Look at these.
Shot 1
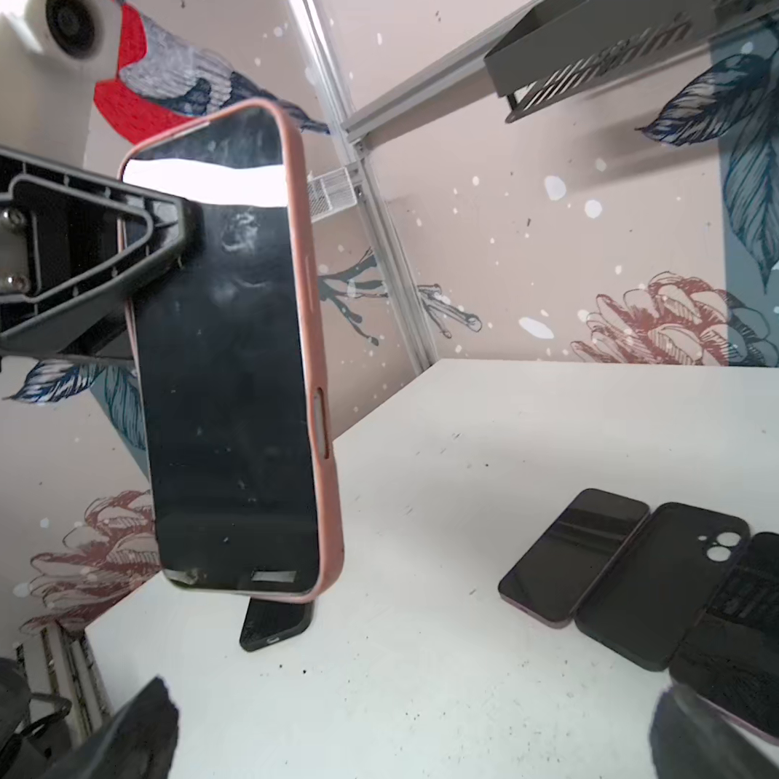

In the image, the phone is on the right.
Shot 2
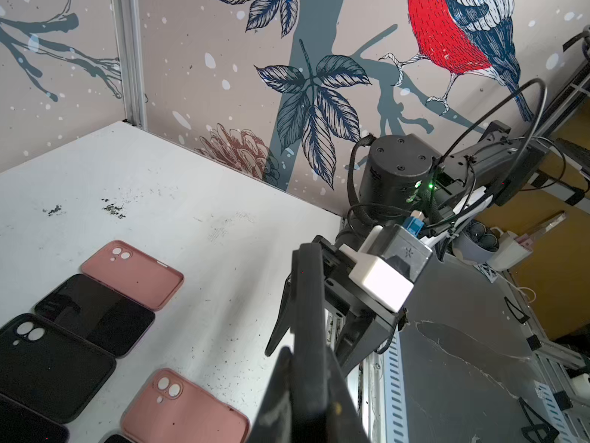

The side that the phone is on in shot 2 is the left.
